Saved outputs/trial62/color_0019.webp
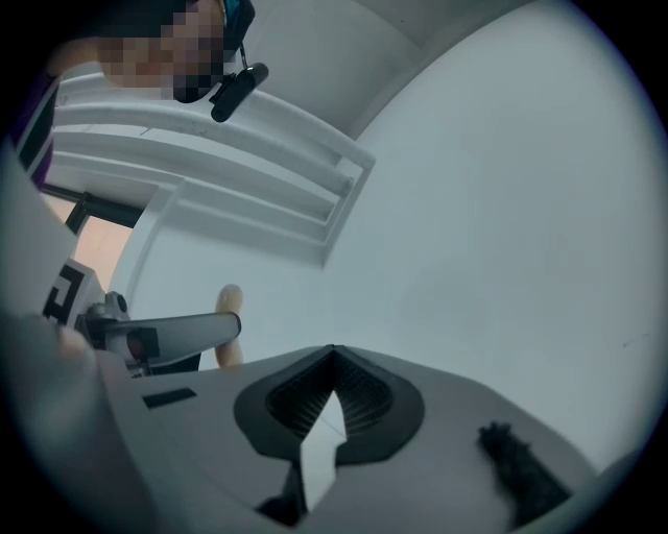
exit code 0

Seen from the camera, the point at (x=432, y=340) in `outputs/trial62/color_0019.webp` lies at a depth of 13.2 inches.
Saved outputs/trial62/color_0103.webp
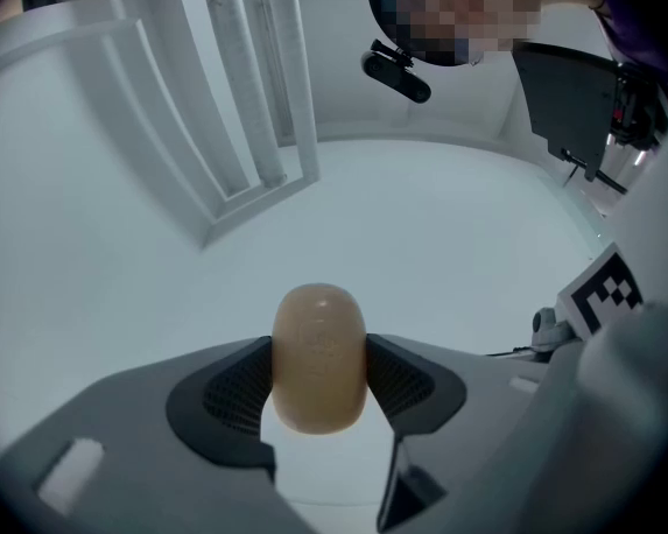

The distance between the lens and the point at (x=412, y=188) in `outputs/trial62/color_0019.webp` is 19.6 inches.
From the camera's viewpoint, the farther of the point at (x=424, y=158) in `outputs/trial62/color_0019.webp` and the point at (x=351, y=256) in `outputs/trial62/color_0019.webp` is the point at (x=351, y=256) in `outputs/trial62/color_0019.webp`.
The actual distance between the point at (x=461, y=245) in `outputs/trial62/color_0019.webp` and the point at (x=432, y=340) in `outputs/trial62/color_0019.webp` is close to 9.7 inches.
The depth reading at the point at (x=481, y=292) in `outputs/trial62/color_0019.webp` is 10.5 inches.
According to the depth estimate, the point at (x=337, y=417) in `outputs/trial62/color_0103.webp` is 3.4 inches from the camera.
